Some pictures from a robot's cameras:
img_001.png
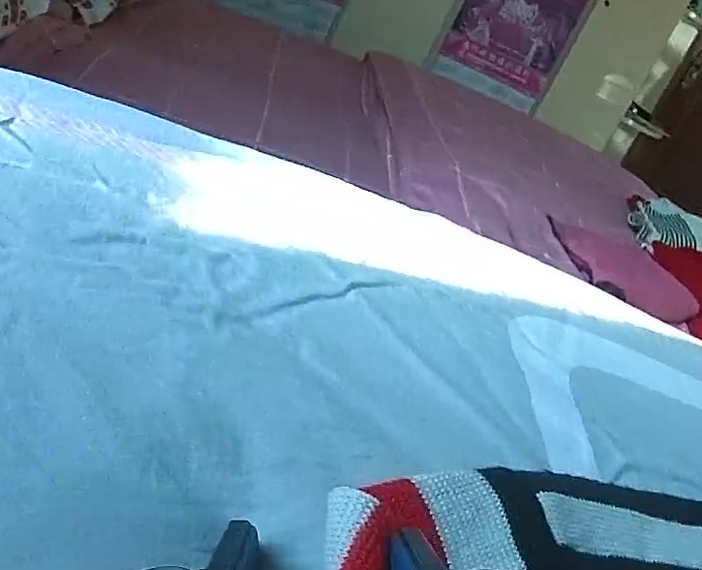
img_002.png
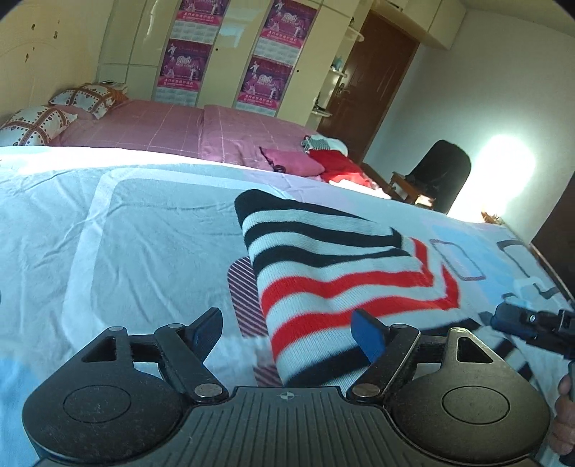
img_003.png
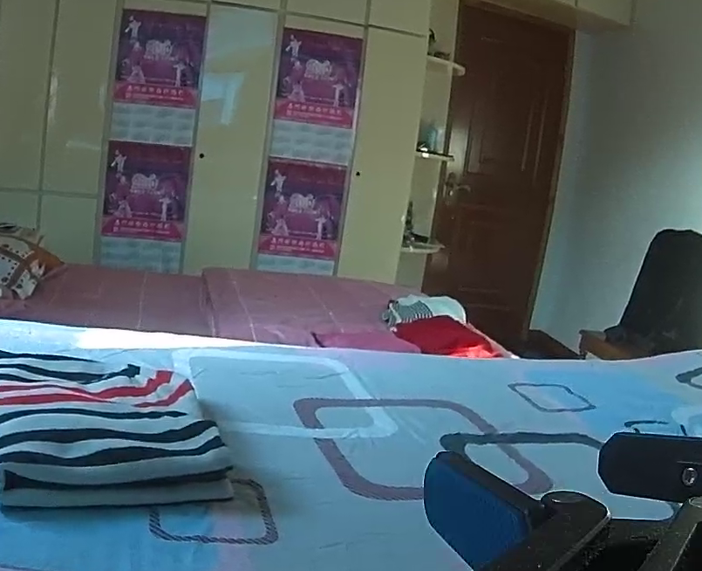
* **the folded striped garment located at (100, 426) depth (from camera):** 22.1 inches
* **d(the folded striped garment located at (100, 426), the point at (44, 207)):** 99.9 inches
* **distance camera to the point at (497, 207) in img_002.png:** 75.2 inches
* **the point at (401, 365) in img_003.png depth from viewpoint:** 40.1 inches
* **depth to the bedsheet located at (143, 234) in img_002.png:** 8.7 inches
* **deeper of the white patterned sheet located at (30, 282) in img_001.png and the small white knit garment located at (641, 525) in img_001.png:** the small white knit garment
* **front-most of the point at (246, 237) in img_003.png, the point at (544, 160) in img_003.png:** the point at (246, 237) in img_003.png
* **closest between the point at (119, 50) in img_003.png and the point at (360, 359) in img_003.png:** the point at (360, 359) in img_003.png
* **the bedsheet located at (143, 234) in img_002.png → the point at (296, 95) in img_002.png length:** 97.6 inches
